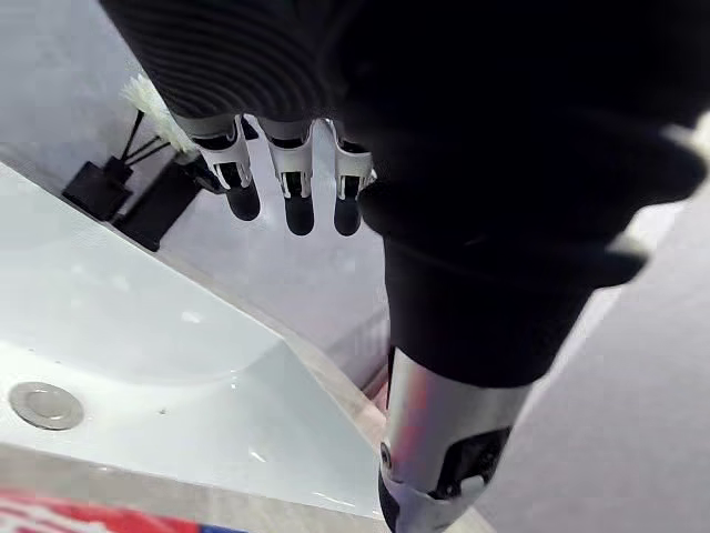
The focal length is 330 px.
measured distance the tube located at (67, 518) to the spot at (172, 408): 216 mm
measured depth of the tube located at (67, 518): 135 mm
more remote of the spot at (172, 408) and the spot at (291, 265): The spot at (291, 265)
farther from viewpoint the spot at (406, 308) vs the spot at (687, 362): The spot at (687, 362)
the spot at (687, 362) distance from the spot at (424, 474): 1149 mm
